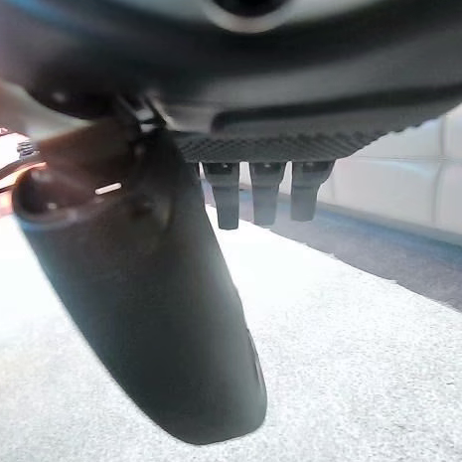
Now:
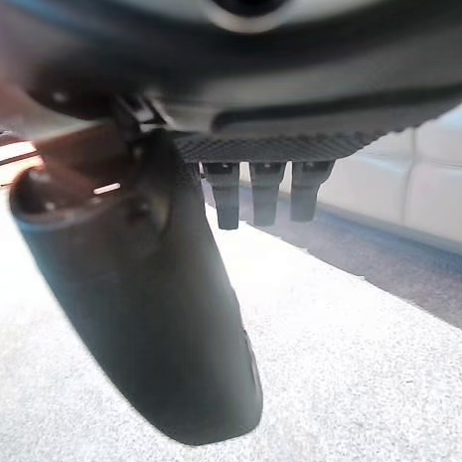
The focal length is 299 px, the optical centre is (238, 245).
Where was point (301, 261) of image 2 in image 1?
[329, 266]
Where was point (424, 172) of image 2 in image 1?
[454, 173]
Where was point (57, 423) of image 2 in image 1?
[101, 427]
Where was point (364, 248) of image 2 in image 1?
[392, 252]
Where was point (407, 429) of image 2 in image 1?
[451, 431]
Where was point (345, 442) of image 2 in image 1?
[388, 444]
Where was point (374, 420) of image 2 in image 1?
[416, 422]
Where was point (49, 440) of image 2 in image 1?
[95, 443]
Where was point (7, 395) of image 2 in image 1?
[52, 401]
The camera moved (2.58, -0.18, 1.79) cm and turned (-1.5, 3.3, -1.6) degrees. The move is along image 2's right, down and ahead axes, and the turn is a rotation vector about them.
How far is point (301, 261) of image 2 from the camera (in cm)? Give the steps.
Same point in image 1: (329, 266)
Lens distortion: small
With the camera's turn undone = (329, 266) rotated by (1.5, -3.3, 1.6) degrees = (310, 260)
Disparity in x = 310 - 301 = 9 px, too small to triangulate
Depth by eye: about 76.2 cm
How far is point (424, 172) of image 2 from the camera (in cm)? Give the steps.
Same point in image 1: (454, 173)
Lens distortion: small
With the camera's turn undone = (454, 173) rotated by (1.5, -3.3, 1.6) degrees = (432, 173)
Disparity in x = 432 - 424 = 8 px, too small to triangulate
Depth by eye: about 53.8 cm
